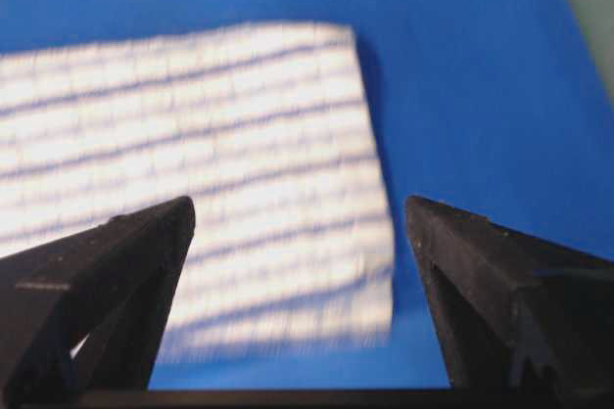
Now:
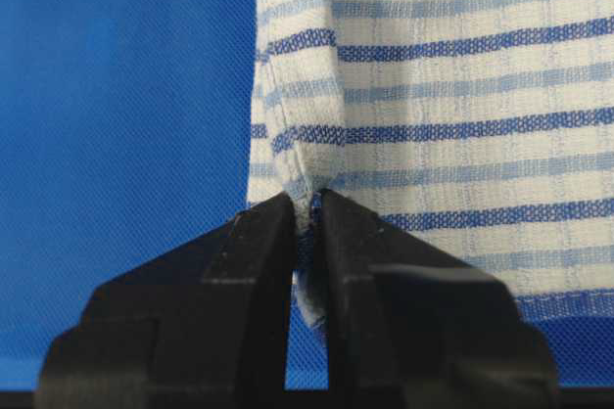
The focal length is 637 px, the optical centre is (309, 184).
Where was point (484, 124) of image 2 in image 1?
out of view
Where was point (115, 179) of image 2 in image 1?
out of view
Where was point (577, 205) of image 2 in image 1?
out of view
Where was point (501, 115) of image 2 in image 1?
out of view
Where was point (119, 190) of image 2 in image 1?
out of view
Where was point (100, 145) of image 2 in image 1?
out of view
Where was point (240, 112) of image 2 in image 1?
out of view
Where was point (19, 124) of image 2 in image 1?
out of view
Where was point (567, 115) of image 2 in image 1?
out of view
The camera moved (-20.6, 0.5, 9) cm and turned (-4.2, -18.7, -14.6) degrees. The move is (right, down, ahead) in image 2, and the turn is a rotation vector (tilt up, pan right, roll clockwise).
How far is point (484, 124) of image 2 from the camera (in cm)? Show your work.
Same point in image 1: out of view, so can't triangulate
Depth by eye ≈ 19.5 cm
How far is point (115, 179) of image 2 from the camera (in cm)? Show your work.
Same point in image 1: out of view, so can't triangulate
Depth by eye ≈ 21.8 cm
